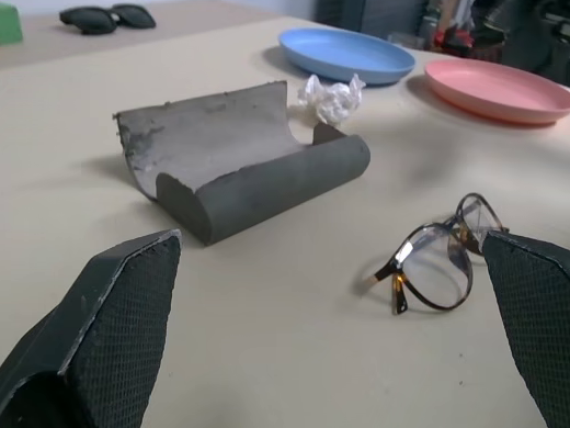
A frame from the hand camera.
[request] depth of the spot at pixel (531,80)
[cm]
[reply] around 61.3cm
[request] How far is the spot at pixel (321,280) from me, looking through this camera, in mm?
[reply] around 237mm
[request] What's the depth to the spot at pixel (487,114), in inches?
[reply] around 19.5in
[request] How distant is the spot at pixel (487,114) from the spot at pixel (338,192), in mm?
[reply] around 283mm
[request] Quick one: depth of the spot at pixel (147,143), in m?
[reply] around 0.301m
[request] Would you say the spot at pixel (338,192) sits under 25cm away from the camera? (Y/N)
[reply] N
